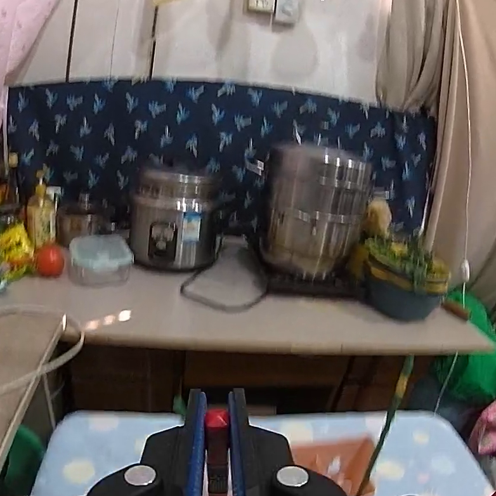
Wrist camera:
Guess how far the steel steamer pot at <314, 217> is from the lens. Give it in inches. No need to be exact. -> approximately 35 in
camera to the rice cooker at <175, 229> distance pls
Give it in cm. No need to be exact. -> approximately 95 cm
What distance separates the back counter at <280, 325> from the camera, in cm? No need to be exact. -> approximately 84 cm
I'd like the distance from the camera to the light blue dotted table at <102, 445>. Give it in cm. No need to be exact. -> approximately 52 cm
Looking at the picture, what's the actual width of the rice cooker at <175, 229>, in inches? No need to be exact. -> approximately 9 in
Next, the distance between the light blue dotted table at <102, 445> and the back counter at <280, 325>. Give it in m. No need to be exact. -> approximately 0.46 m
